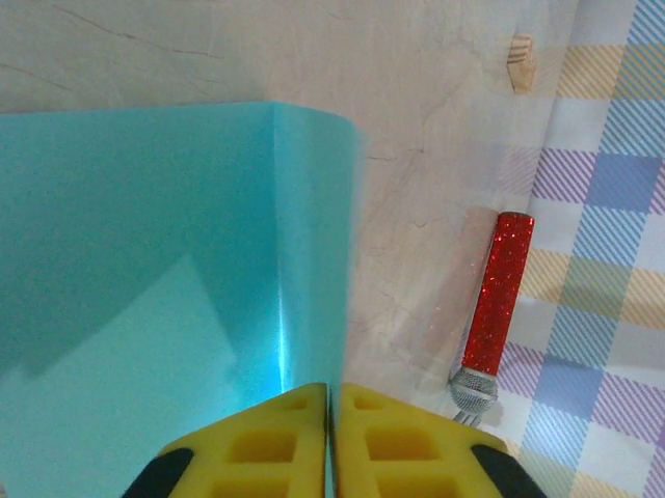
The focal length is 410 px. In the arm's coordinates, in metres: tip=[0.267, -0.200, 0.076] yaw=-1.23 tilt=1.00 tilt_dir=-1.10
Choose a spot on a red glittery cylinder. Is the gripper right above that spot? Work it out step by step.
Red glittery cylinder: pixel (509, 251)
Where the gripper would land: (170, 334)
Gap right in the image ≈ 0.411 m
Gap up in the image ≈ -0.095 m (as if seen from straight overhead; perspective puts the point's pixel above the landing spot)
Image right, in the arm's axes = (cos(yaw), sin(yaw)) = (cos(-1.23), sin(-1.23)) = (0.334, -0.942)
Image up, in the arm's axes = (-sin(yaw), cos(yaw)) = (0.942, 0.334)
Move = gap right * image right + gap up * image up = 0.411 * (0.334, -0.942) + (-0.095) * (0.942, 0.334) = (0.048, -0.419) m
New position = tip + move = (0.267, -0.200) + (0.048, -0.419) = (0.315, -0.619) m
Length of the move = sqrt(0.048^2 + (-0.419)^2) = 0.422 m
Lined up (within 0.02 m)? 0.422 >= 0.02, so no
